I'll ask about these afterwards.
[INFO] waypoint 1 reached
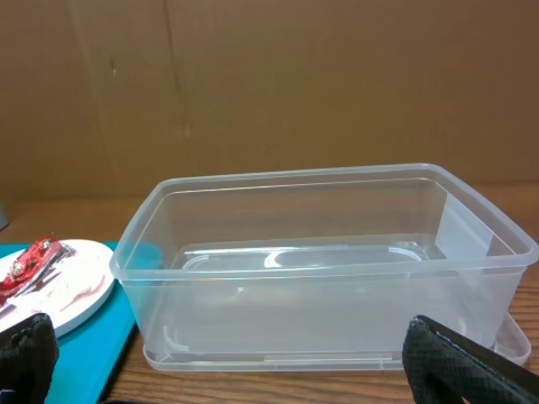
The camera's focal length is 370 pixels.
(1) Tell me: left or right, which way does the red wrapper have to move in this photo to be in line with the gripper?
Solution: Right
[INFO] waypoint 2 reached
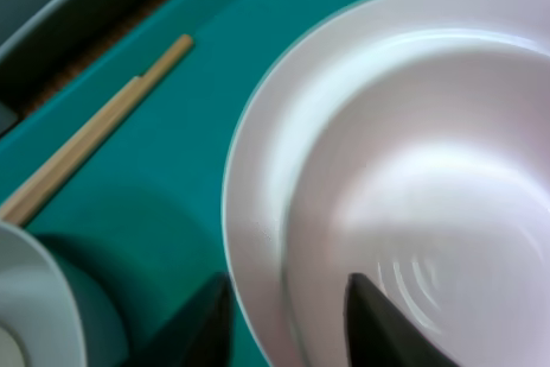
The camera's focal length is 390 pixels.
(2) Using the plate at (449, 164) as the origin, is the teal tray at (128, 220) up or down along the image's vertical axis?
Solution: Down
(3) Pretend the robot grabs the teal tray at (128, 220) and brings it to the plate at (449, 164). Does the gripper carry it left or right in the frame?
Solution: Right
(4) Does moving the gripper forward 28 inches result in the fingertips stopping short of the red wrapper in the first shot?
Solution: No
